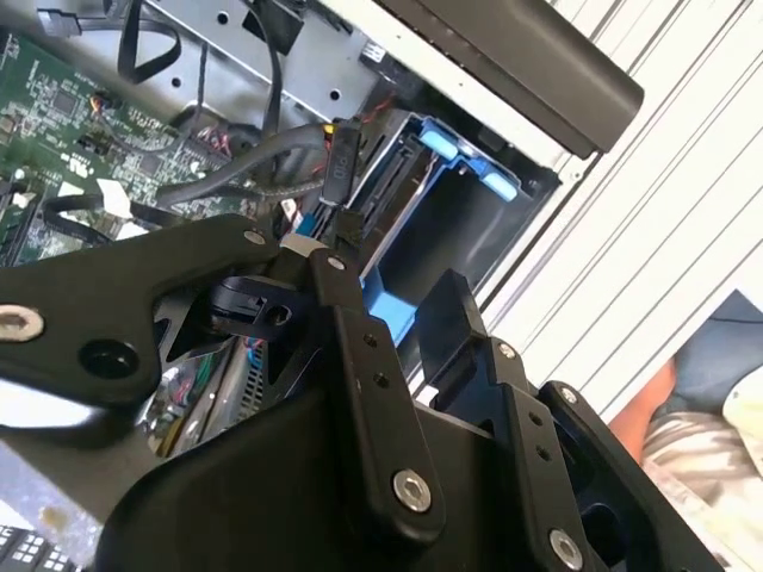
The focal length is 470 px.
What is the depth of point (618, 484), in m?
0.09
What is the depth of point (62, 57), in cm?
29.0
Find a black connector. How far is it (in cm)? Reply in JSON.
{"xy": [60, 24], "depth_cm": 27.5}
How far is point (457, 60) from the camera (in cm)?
17.1
